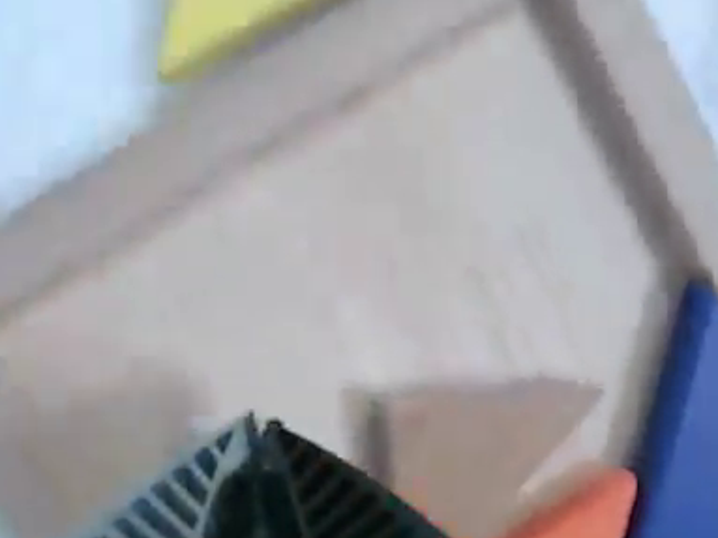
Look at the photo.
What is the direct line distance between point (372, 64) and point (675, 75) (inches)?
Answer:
That's roughly 2 in.
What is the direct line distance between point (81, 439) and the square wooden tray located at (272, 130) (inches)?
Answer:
That's roughly 2 in.
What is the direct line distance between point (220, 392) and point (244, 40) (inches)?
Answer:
That's roughly 2 in.
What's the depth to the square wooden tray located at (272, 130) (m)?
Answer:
About 0.13 m from the camera.
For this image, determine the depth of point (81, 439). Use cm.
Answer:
Approximately 13 cm.
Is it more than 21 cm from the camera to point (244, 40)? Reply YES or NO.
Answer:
NO
